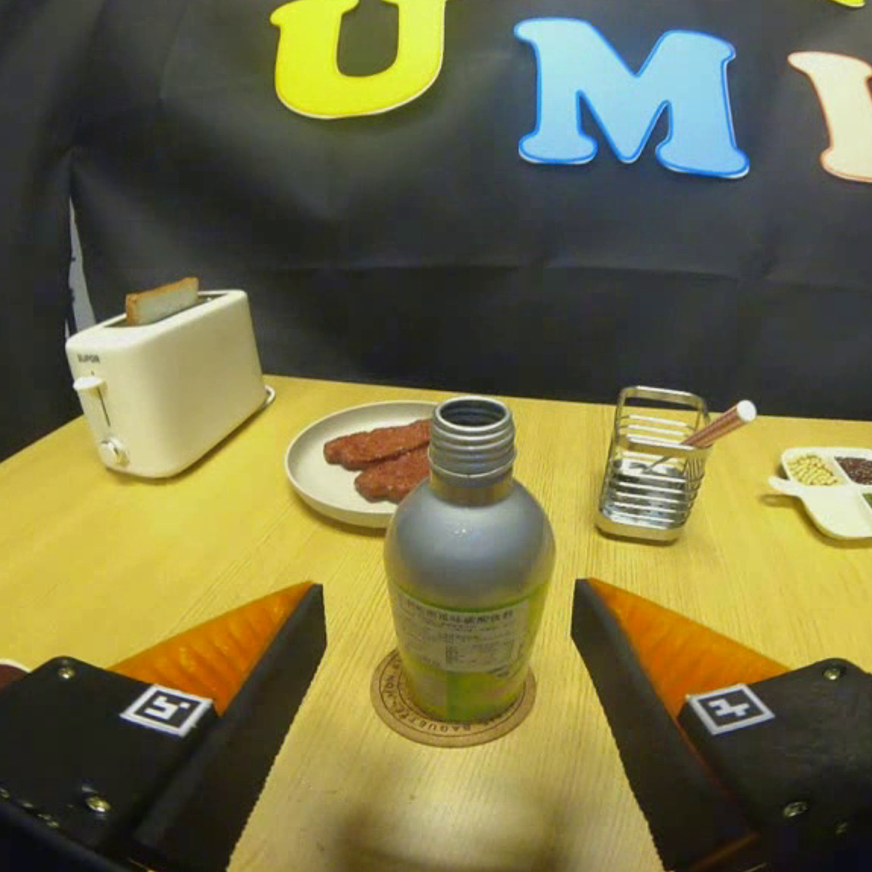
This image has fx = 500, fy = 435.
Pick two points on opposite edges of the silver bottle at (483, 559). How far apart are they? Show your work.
Actual size ≈ 5.6 cm
Edges: (385, 559), (554, 559)
Size in the image = 554 − 385 = 169 px
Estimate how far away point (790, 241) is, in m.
0.54
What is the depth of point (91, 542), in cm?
34.3
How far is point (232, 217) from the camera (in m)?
0.75
